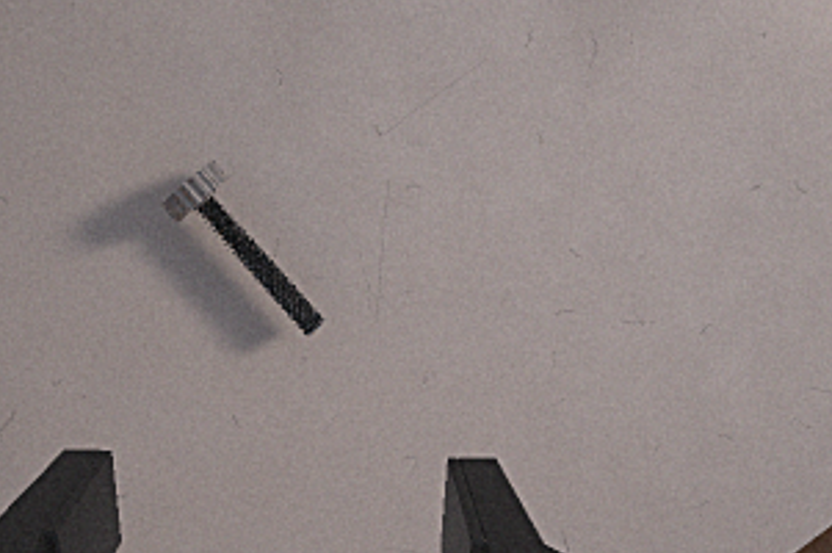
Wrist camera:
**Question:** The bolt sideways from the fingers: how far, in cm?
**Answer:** left 1.4 centimeters

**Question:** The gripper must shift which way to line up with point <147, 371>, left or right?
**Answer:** left

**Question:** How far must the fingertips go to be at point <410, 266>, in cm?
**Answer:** 10.1 centimeters

